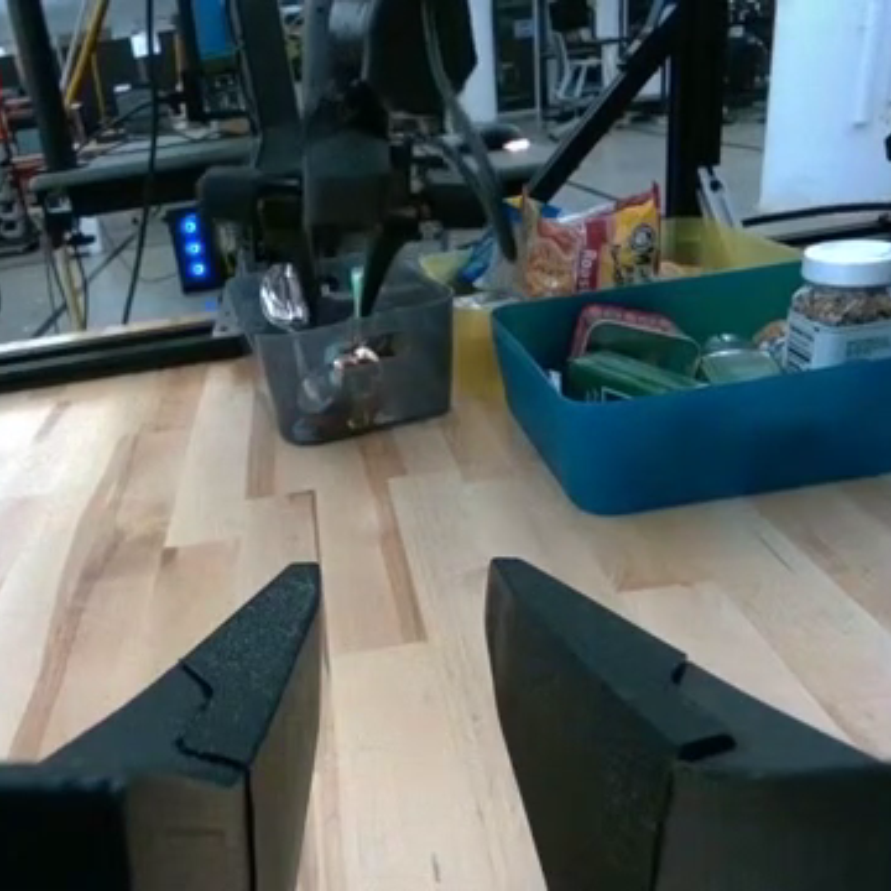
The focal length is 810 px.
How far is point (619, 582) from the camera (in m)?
0.366
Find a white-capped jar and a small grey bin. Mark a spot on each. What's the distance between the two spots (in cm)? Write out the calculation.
White-capped jar: pixel (850, 305), depth: about 39.8 cm
Small grey bin: pixel (332, 399), depth: about 53.3 cm
Offset across the image: about 26.2 cm
Depth offset = 53.3 - 39.8 = 13.5 cm
Distance = sqrt(offset across the image^2 + depth offset^2) = sqrt(26.2^2 + 13.5^2) = 29.5 cm
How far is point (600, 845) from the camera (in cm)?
7.1
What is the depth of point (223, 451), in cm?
55.8
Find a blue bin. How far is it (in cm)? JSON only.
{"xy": [865, 419], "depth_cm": 39.4}
